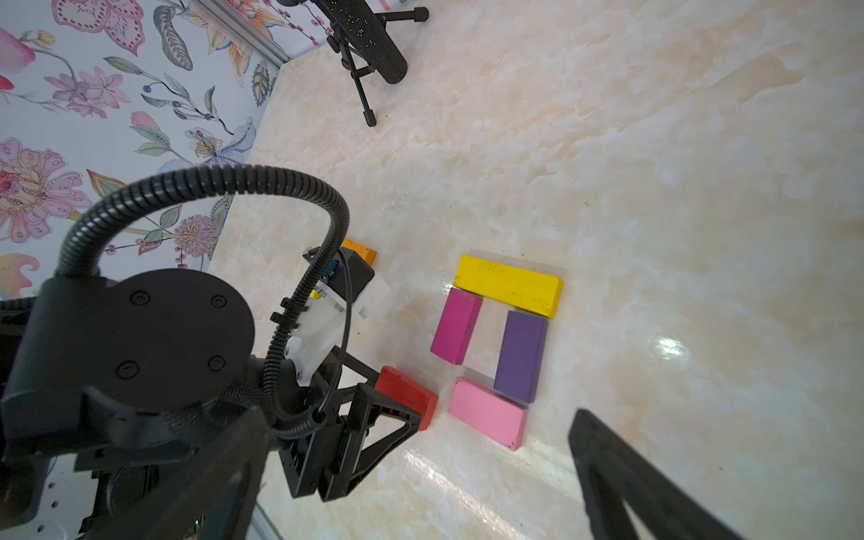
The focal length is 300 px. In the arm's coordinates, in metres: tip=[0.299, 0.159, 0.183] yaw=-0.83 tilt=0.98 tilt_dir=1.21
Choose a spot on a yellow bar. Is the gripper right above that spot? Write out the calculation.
Yellow bar: at (526, 289)
Going straight down, the gripper lands at: (552, 406)
Error right in the image ≈ -0.005 m
Error up in the image ≈ 0.083 m
Image right, in the arm's axes = (cos(yaw), sin(yaw)) = (cos(-0.83), sin(-0.83)) = (0.675, -0.738)
Image up, in the arm's axes = (-sin(yaw), cos(yaw)) = (0.738, 0.675)
Move = error right × image right + error up × image up = -0.005 × (0.675, -0.738) + 0.083 × (0.738, 0.675) = (0.058, 0.060) m
Goal = tip + move = (0.299, 0.159) + (0.058, 0.060) = (0.357, 0.219) m
Length of the move = √(0.058² + 0.060²) = 0.083 m
Lined up (within 0.02 m)? 0.083 ≥ 0.02, so no
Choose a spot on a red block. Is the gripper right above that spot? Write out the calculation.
Red block: at (394, 385)
Going straight down, the gripper lands at: (552, 406)
Error right in the image ≈ -0.140 m
Error up in the image ≈ 0.013 m
Image right, in the arm's axes = (cos(yaw), sin(yaw)) = (cos(-0.83), sin(-0.83)) = (0.675, -0.738)
Image up, in the arm's axes = (-sin(yaw), cos(yaw)) = (0.738, 0.675)
Move = error right × image right + error up × image up = -0.140 × (0.675, -0.738) + 0.013 × (0.738, 0.675) = (-0.085, 0.112) m
Goal = tip + move = (0.299, 0.159) + (-0.085, 0.112) = (0.214, 0.271) m
Length of the move = √((-0.085)² + 0.112²) = 0.141 m
Lined up (within 0.02 m)? 0.141 ≥ 0.02, so no
